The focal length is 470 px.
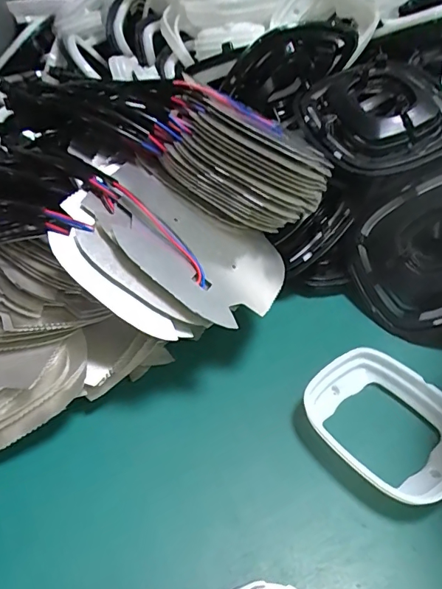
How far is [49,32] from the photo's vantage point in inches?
21.98

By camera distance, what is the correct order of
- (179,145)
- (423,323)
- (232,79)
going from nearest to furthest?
(179,145) < (423,323) < (232,79)

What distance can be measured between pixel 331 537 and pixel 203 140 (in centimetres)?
26.3

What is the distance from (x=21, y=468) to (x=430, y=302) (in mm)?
322

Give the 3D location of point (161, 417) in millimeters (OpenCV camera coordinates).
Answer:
(-40, 84, 317)

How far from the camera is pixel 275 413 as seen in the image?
326mm

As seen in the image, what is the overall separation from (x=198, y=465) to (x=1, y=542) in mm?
120

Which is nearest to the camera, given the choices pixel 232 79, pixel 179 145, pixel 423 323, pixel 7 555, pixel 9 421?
pixel 7 555

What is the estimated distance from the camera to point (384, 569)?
25.7cm

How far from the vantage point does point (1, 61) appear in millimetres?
570

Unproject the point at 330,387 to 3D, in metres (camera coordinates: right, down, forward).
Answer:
(0.079, 0.067, 0.339)

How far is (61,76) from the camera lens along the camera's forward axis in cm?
36.4

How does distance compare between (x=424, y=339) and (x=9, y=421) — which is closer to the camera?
(x=9, y=421)

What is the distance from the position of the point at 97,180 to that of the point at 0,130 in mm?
163

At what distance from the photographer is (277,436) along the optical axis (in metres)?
0.315

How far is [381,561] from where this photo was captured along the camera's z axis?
0.260 metres

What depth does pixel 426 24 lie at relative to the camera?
1.603 feet

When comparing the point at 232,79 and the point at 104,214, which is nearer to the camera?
the point at 104,214

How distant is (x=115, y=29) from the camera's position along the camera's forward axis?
54.5 cm

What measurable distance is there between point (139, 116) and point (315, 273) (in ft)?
0.637

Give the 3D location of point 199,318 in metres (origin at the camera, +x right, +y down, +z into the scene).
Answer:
(-0.013, 0.015, 0.292)

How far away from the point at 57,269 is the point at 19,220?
0.139ft

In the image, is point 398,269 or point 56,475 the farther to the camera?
point 398,269
